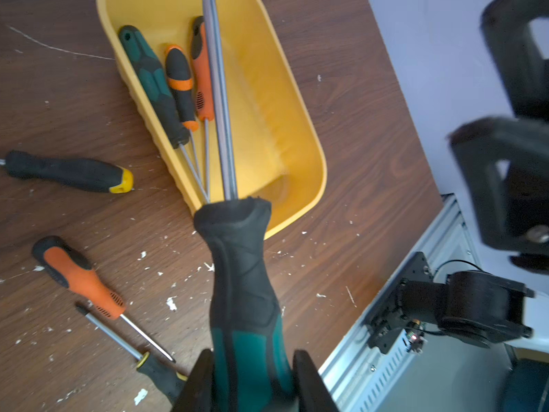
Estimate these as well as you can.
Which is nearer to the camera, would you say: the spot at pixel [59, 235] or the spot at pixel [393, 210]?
The spot at pixel [59, 235]

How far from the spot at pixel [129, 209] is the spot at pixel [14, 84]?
5.2 inches

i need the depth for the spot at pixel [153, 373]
7.7 inches

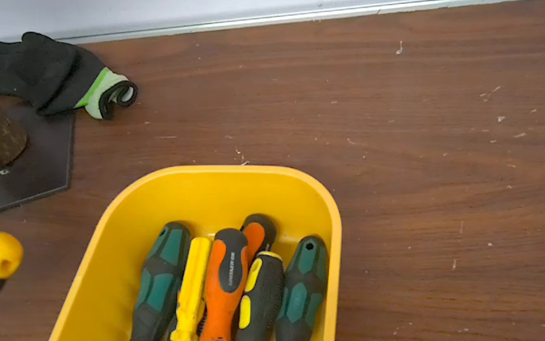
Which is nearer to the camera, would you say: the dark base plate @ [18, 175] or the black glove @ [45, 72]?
The dark base plate

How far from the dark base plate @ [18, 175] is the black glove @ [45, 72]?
5.2 inches

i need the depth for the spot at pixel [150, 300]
11.5 inches

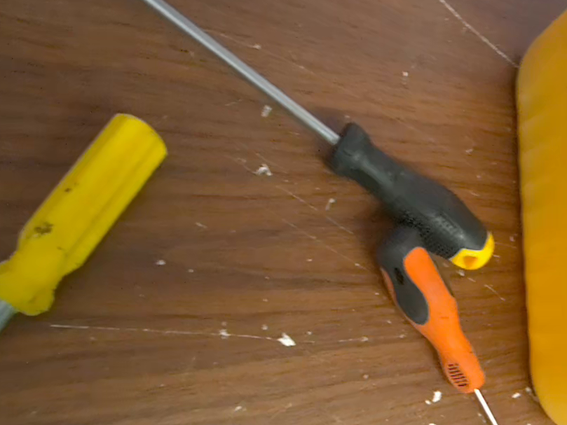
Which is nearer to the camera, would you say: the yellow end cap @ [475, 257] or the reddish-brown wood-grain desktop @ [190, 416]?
The reddish-brown wood-grain desktop

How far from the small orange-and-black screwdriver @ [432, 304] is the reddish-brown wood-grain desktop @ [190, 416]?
4.2 inches

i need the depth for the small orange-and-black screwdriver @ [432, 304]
8.0 inches

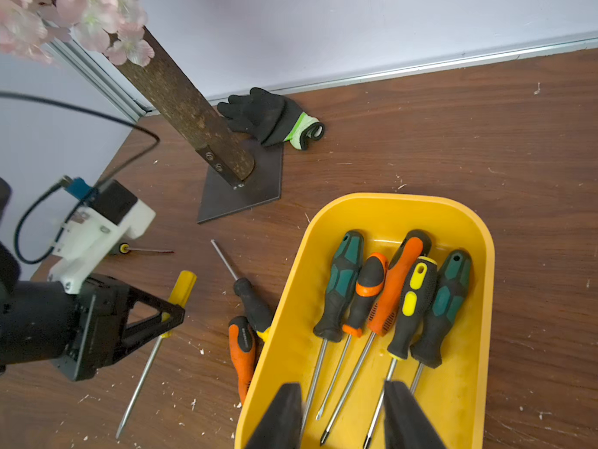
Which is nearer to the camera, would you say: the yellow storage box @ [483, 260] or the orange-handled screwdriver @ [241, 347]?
The yellow storage box

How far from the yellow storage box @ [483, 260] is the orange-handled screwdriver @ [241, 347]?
9.6 inches

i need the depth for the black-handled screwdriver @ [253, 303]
13.2 inches

